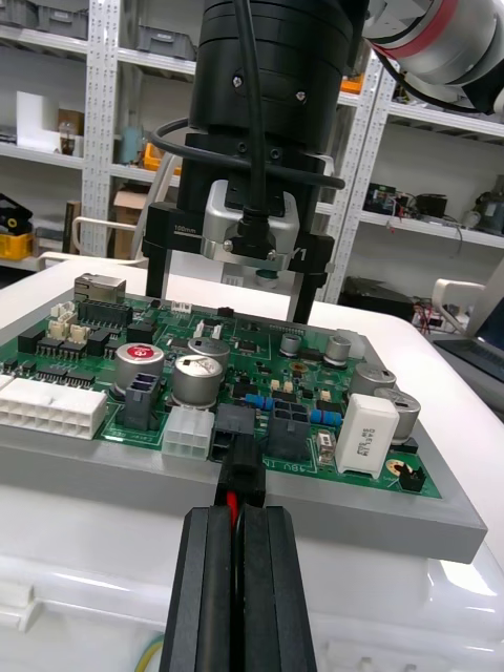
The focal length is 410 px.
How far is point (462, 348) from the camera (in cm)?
155.7
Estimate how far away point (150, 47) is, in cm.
211.2
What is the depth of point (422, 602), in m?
0.135
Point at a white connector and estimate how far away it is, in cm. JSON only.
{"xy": [20, 402], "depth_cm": 12.7}
